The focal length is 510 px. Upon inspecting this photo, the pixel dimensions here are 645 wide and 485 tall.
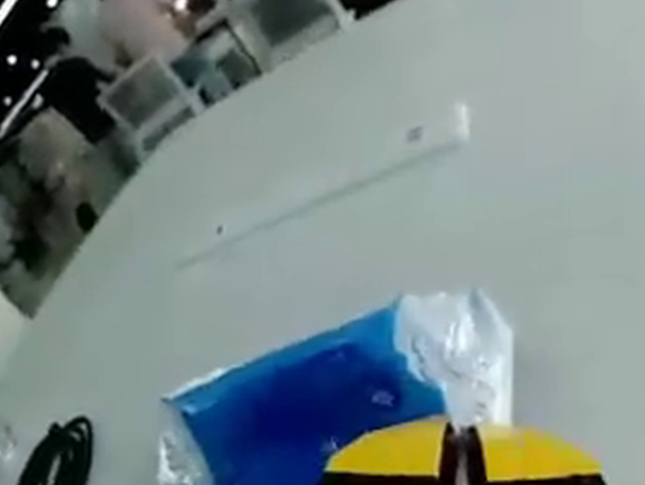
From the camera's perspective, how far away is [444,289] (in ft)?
0.74

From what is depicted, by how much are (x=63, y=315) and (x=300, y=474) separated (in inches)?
22.61

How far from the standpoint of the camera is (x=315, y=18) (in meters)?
2.20

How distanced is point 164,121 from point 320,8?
106.6 cm

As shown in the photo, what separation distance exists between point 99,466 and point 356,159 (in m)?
0.30

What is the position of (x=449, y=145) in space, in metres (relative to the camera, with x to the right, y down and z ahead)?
(0.082, -0.064, 0.322)

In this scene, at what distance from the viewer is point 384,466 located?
0.298 feet

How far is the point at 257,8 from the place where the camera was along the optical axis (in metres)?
2.23

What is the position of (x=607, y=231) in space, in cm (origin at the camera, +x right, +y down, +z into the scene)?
(11.6, -0.3, 18.5)

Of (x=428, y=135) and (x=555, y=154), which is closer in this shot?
(x=555, y=154)

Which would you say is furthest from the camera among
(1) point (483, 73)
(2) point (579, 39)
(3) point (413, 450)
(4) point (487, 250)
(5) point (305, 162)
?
(5) point (305, 162)

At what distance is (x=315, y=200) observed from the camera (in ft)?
1.25

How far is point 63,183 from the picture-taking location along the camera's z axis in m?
4.73

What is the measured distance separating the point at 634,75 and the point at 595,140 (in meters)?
0.07

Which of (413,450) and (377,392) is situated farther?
(377,392)

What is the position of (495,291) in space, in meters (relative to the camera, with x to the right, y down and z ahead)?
(0.071, 0.021, 0.203)

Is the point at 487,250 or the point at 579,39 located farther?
the point at 579,39

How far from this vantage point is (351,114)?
1.587 ft

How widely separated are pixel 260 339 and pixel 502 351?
0.18 metres

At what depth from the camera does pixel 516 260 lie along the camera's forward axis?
8.20 inches

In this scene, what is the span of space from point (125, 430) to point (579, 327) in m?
0.29

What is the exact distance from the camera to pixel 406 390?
5.06 inches

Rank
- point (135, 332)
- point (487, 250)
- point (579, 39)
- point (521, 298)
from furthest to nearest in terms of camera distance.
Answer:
point (135, 332), point (579, 39), point (487, 250), point (521, 298)
